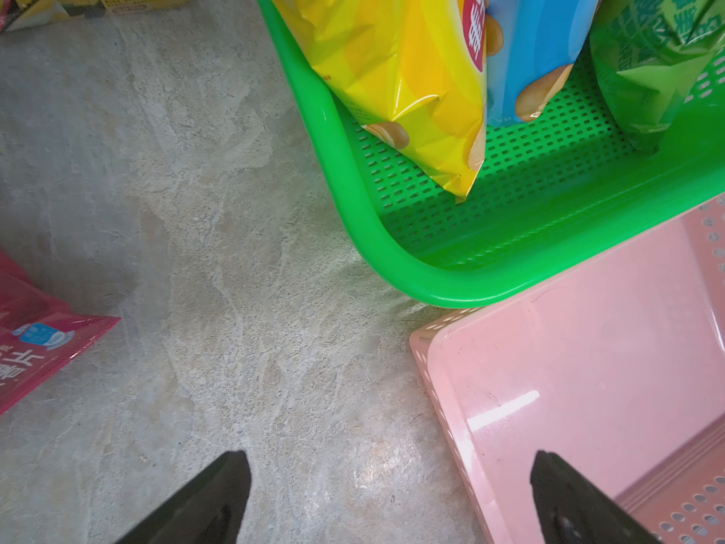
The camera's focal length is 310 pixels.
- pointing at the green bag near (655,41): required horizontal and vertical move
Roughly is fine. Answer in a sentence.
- To line the gripper up with the green bag near (655,41), it should move 18 cm to the right and 13 cm up.
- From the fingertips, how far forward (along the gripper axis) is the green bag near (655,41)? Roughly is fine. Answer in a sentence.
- The remaining forward travel before the fingers are even with the green bag near (655,41) is 20 cm.
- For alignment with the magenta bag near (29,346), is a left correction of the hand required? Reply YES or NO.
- YES
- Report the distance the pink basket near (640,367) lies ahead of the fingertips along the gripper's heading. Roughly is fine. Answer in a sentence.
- Along the gripper's pointing direction, the pink basket near (640,367) lies ahead of the fingertips by 16 cm.
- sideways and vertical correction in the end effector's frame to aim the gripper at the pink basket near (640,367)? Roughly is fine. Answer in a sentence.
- In the gripper's frame, pointing the fingers straight at the pink basket near (640,367) calls for a shift of 23 cm to the right and 11 cm down.
